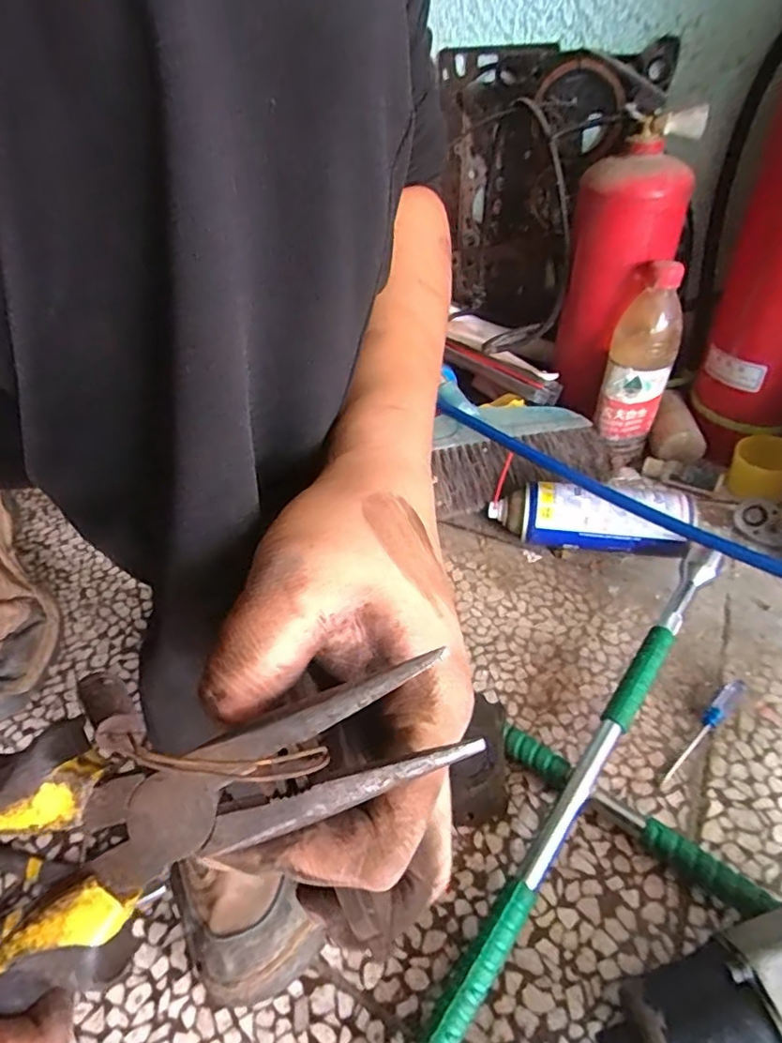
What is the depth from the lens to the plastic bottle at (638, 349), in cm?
62.8
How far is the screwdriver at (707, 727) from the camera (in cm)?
43.2
